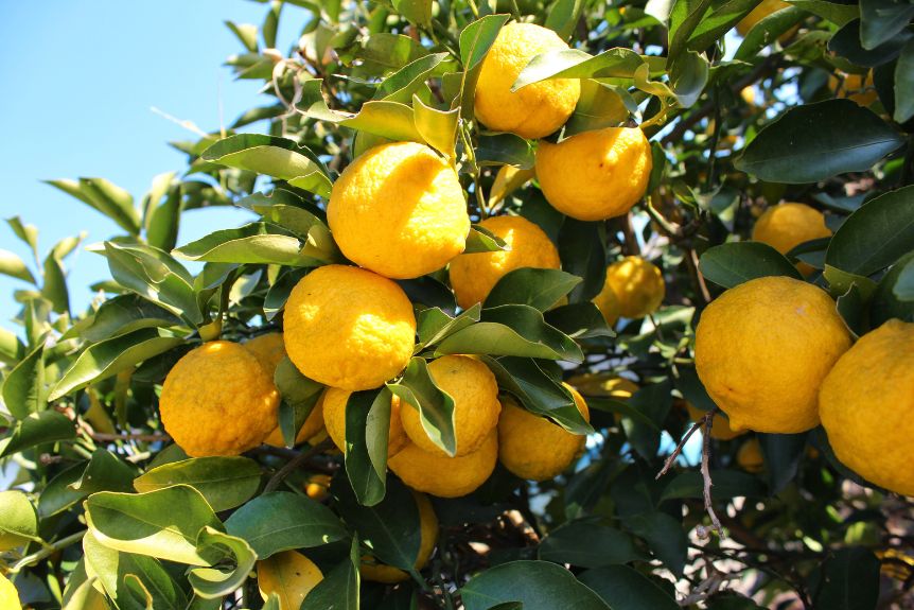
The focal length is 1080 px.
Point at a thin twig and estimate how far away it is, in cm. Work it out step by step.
Pixel: (707, 478)
Opposite edges: (707, 412), (709, 534)
Apparent size = sqrt((709 - 707)^2 + (534 - 412)^2) = 122 px
Real size ≈ 5.7 cm
Depth = focal length * real size / apparent size = 1080 * 5.7 / 122 = 50.5 cm
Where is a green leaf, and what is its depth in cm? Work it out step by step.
Pixel: (819, 142)
Opposite edges: (736, 161), (895, 129)
Apparent size = sqrt((895 - 736)^2 + (161 - 129)^2) = 162 px
Real size ≈ 9.1 cm
Depth = focal length * real size / apparent size = 1080 * 9.1 / 162 = 60.7 cm
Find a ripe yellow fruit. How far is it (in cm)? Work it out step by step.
Pixel: (769, 352)
Opposite edges: (744, 429), (792, 279)
Apparent size = sqrt((792 - 744)^2 + (429 - 279)^2) = 157 px
Real size ≈ 7.5 cm
Depth = focal length * real size / apparent size = 1080 * 7.5 / 157 = 51.6 cm
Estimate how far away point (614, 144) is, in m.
0.596
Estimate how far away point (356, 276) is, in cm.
53.9
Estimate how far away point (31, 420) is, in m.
0.639
